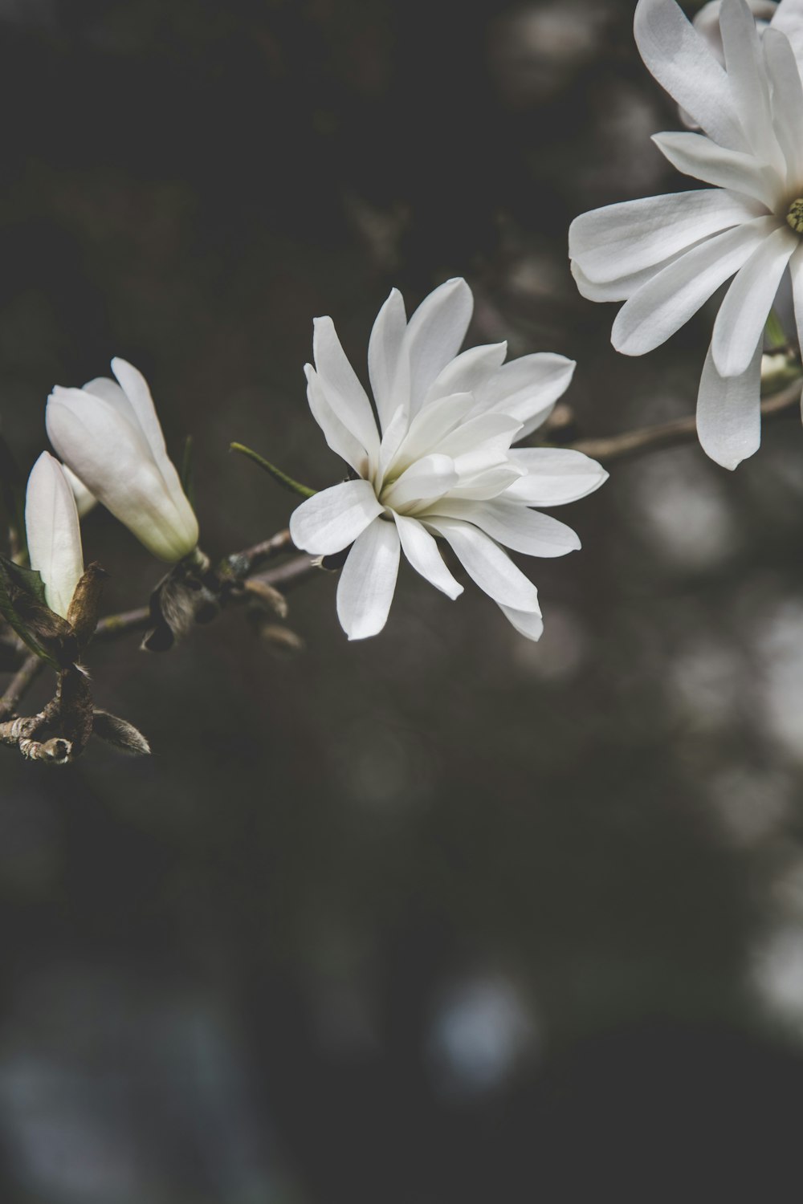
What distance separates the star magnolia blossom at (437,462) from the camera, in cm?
The camera is 25.7 cm from the star magnolia blossom at (437,462).
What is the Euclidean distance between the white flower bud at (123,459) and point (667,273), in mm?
~146 mm
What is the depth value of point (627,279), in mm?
That's 276 mm.
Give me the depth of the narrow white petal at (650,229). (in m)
Around 0.272 m.
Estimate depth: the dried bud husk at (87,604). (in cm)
I'd say 26.3 cm.
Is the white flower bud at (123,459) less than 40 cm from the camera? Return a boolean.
true
